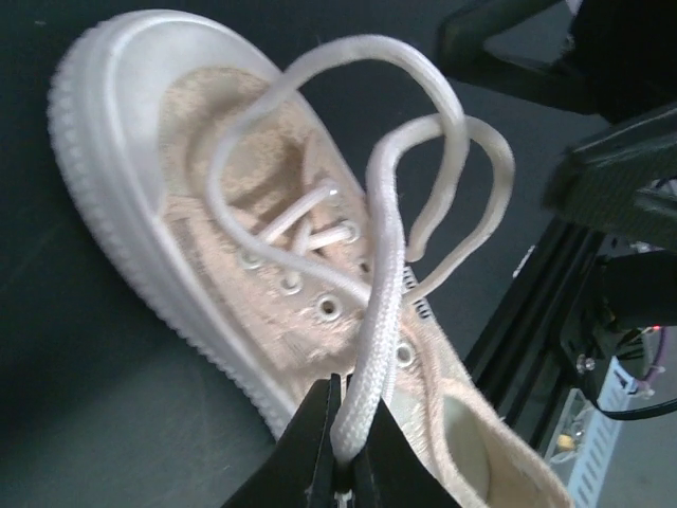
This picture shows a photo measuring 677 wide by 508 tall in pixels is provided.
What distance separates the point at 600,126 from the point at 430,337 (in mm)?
434

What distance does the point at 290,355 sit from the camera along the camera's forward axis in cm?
13.1

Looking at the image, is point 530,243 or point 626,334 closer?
point 530,243

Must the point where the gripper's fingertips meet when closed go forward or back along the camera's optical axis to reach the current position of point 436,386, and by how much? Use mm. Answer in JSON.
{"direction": "forward", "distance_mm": 49}

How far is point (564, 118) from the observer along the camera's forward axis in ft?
1.338

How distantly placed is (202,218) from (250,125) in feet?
0.138

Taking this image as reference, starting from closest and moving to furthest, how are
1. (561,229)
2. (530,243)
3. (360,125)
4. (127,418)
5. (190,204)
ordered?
(190,204) < (127,418) < (360,125) < (530,243) < (561,229)

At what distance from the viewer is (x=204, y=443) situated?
162 mm

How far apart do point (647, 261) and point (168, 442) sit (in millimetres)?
367

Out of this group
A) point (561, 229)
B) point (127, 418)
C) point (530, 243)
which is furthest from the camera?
point (561, 229)

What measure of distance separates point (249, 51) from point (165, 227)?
2.93 inches

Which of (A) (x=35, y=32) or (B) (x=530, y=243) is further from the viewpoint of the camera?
(B) (x=530, y=243)

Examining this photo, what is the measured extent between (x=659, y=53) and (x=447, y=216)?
14.5 cm

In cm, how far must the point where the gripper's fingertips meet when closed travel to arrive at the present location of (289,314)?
4.3

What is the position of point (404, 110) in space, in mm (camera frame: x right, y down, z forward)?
(42, -95, 270)

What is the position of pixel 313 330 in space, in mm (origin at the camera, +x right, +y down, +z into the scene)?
(-8, 24, 134)

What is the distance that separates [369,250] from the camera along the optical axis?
16.3 cm

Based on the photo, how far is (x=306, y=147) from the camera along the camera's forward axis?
0.160 metres

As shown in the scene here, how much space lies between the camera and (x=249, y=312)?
129mm

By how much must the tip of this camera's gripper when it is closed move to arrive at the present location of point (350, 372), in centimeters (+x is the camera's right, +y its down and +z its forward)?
(0.3, 0.4, 3.9)

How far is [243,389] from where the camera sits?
171 millimetres

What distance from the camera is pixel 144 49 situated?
0.126 metres

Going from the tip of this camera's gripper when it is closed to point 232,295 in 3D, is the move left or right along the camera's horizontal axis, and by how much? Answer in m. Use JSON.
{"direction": "left", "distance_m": 0.033}

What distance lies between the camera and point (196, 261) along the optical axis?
125mm

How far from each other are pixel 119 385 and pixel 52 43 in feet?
0.431

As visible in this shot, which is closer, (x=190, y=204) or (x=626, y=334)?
(x=190, y=204)

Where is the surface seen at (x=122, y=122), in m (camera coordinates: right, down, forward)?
(-0.063, -0.039, 0.119)
